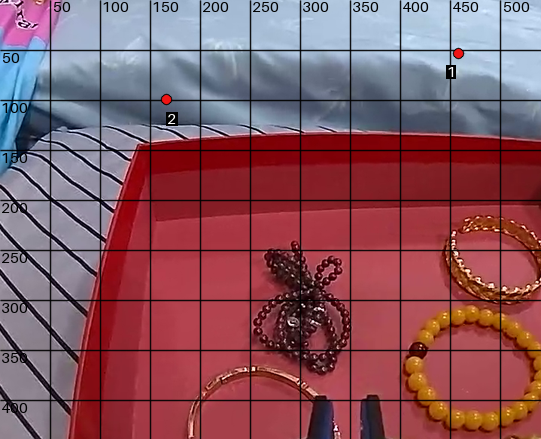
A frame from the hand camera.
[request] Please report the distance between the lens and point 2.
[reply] 36.1 centimeters
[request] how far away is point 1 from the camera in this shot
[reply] 36.4 centimeters
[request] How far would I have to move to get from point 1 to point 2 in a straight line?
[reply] 24.8 centimeters
